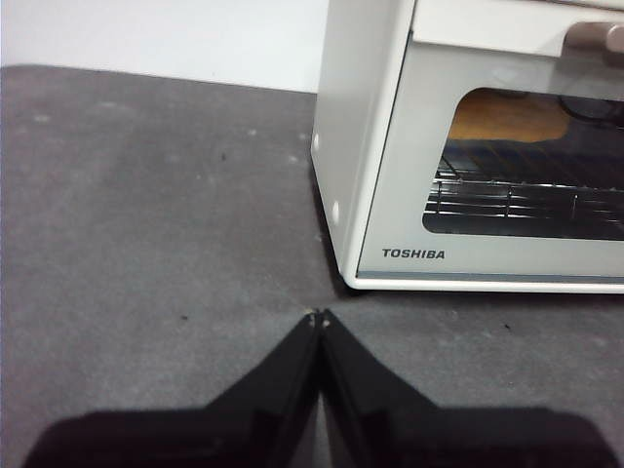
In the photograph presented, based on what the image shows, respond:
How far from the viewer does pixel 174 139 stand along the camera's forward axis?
49.6 cm

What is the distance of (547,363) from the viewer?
0.283 m

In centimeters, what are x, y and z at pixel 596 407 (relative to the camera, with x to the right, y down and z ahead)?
(16.1, 10.1, 25.9)

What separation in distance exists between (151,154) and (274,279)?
23.0 cm

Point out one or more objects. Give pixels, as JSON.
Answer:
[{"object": "wire rack", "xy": [526, 200]}]

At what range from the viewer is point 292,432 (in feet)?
0.269

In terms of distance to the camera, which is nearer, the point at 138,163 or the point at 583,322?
the point at 583,322

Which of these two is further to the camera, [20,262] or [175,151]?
[175,151]

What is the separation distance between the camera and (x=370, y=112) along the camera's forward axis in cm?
22.9

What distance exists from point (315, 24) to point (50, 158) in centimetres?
42.0

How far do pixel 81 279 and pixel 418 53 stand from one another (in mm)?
248

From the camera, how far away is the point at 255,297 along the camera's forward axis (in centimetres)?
30.0

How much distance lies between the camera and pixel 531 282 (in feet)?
0.984

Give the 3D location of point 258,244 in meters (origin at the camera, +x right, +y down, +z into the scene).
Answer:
(-0.048, 0.008, 0.351)

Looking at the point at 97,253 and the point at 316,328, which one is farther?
the point at 97,253

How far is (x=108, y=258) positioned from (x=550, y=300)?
326mm

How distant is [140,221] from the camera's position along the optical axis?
0.356 meters

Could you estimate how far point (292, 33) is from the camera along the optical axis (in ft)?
2.181
